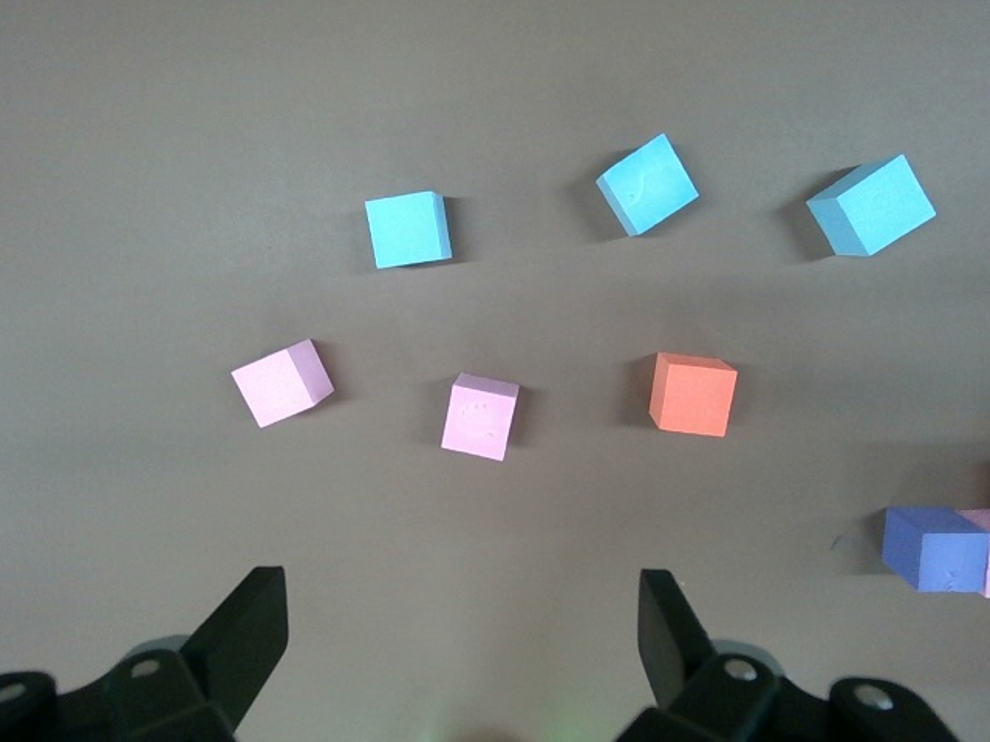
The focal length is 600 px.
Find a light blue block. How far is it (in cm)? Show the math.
Pixel: (647, 186)
Edge pixels: (613, 208), (681, 165)
Apparent span = sqrt((681 - 613)**2 + (208 - 165)**2) = 80 px
True span ~ 6.5 cm
Depth = focal length * true span / apparent span = 600 * 6.5 / 80 = 48.8 cm
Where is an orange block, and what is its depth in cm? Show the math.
Pixel: (692, 387)
Edge pixels: (687, 432), (698, 358)
Apparent span = sqrt((698 - 687)**2 + (432 - 358)**2) = 75 px
True span ~ 6.8 cm
Depth = focal length * true span / apparent span = 600 * 6.8 / 75 = 54.4 cm
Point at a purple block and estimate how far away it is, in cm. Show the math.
Pixel: (936, 549)
Edge pixels: (936, 507), (936, 591)
Apparent span = 591 - 507 = 84 px
True span ~ 8.2 cm
Depth = focal length * true span / apparent span = 600 * 8.2 / 84 = 58.6 cm
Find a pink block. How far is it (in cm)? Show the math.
Pixel: (286, 382)
Edge pixels: (246, 400), (323, 367)
Apparent span = sqrt((323 - 246)**2 + (400 - 367)**2) = 84 px
True span ~ 7.9 cm
Depth = focal length * true span / apparent span = 600 * 7.9 / 84 = 56.4 cm
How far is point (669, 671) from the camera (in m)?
0.124
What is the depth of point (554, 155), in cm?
55.9
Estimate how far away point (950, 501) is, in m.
0.604
